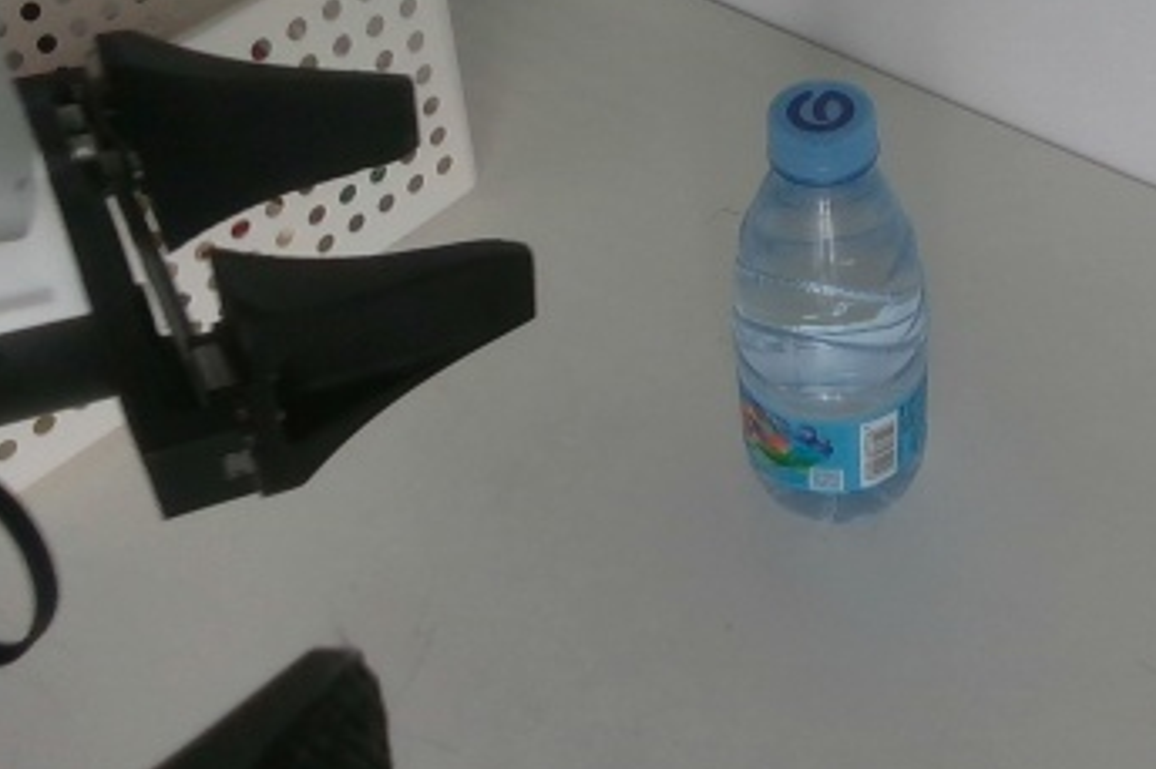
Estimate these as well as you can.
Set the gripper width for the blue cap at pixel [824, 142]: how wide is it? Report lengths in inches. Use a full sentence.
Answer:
The width of the blue cap at pixel [824, 142] is 1.2 inches.
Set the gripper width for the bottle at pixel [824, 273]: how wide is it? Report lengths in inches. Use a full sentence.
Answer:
The width of the bottle at pixel [824, 273] is 2.4 inches.
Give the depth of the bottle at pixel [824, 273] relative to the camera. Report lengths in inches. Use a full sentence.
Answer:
Relative to the camera, the bottle at pixel [824, 273] sits at a depth of 18.2 inches.
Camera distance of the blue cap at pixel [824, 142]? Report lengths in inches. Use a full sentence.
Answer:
From the viewpoint of this photo, the blue cap at pixel [824, 142] is 17.2 inches away.
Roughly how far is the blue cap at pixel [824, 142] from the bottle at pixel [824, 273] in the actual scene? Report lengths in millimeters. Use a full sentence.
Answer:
The actual distance between the blue cap at pixel [824, 142] and the bottle at pixel [824, 273] is close to 45 millimeters.
